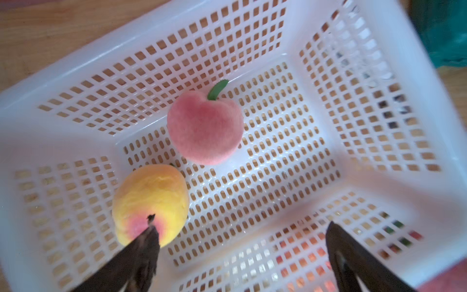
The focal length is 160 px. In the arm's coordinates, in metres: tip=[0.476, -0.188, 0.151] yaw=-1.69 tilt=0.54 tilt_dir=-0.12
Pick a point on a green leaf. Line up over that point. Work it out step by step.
Green leaf: pixel (221, 84)
Spot straight below the gripper: (235, 188)
Error right in the image ≈ -0.019 m
Error up in the image ≈ 0.131 m
Image right, in the arm's axes = (cos(yaw), sin(yaw)) = (cos(-1.69), sin(-1.69)) = (-0.119, -0.993)
Image up, in the arm's axes = (-sin(yaw), cos(yaw)) = (0.993, -0.119)
Move = error right × image right + error up × image up = -0.019 × (-0.119, -0.993) + 0.131 × (0.993, -0.119) = (0.132, 0.003) m
Target = tip + move = (0.476, -0.188) + (0.132, 0.003) = (0.608, -0.185) m
Distance to move = √(0.132² + 0.003²) = 0.132 m
Lined up before the move (within 0.02 m)? 0.132 ≥ 0.02, so no
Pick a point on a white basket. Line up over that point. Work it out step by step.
White basket: pixel (351, 152)
Spot straight below the gripper: (235, 188)
Error right in the image ≈ 0.151 m
Error up in the image ≈ 0.044 m
Image right, in the arm's axes = (cos(yaw), sin(yaw)) = (cos(-1.69), sin(-1.69)) = (-0.119, -0.993)
Image up, in the arm's axes = (-sin(yaw), cos(yaw)) = (0.993, -0.119)
Move = error right × image right + error up × image up = 0.151 × (-0.119, -0.993) + 0.044 × (0.993, -0.119) = (0.026, -0.155) m
Target = tip + move = (0.476, -0.188) + (0.026, -0.155) = (0.502, -0.343) m
Distance to move = √(0.026² + (-0.155)²) = 0.157 m
Lined up before the move (within 0.02 m)? 0.157 ≥ 0.02, so no
